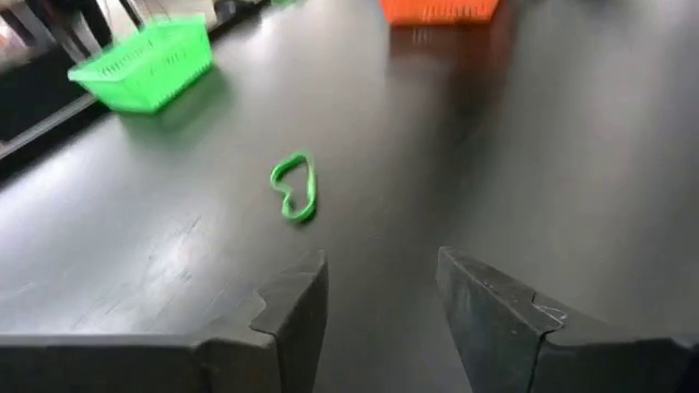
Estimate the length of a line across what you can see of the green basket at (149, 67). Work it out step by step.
True size ≈ 16.1 cm
Edge pixels: (98, 98), (206, 34)
Size in pixels = √((206 − 98)² + (98 − 34)²) = 126 px
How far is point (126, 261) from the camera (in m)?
0.269
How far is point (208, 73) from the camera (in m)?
0.485
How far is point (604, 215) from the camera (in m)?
0.200
